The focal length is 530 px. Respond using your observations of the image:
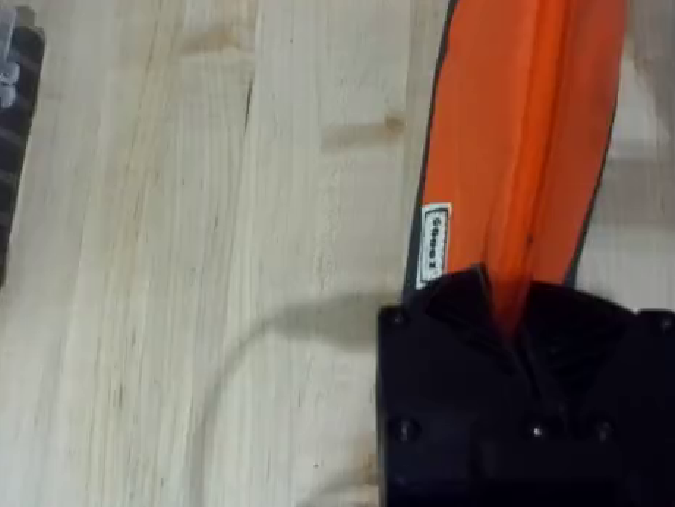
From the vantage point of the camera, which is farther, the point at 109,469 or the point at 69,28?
the point at 69,28

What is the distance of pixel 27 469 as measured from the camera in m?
0.30

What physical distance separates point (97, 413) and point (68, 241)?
10.0 cm

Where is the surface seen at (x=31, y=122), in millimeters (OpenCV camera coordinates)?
(-187, -80, 339)

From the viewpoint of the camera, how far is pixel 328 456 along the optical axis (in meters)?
0.27

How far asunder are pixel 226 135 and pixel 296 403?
15.6 cm

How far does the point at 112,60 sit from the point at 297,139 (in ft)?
0.44

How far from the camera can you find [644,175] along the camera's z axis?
10.31 inches

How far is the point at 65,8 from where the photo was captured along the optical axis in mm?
352

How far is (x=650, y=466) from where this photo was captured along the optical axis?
0.297ft

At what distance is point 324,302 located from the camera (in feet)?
0.93

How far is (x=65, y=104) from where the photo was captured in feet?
1.11

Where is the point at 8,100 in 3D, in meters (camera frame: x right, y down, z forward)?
(-0.190, -0.088, 0.319)

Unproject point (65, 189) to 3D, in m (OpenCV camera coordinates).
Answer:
(-0.161, -0.038, 0.326)

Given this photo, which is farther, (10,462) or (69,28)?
(69,28)

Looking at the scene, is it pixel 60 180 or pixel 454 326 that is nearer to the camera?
pixel 454 326

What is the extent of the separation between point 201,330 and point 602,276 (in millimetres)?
209

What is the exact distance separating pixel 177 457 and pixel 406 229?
168 millimetres

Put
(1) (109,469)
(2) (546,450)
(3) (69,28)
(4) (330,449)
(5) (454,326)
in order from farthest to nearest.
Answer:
(3) (69,28)
(1) (109,469)
(4) (330,449)
(5) (454,326)
(2) (546,450)

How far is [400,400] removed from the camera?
11.1 cm

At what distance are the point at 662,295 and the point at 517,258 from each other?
0.14 m

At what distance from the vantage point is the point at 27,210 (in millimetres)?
328

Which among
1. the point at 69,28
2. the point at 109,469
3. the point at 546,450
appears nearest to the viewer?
the point at 546,450
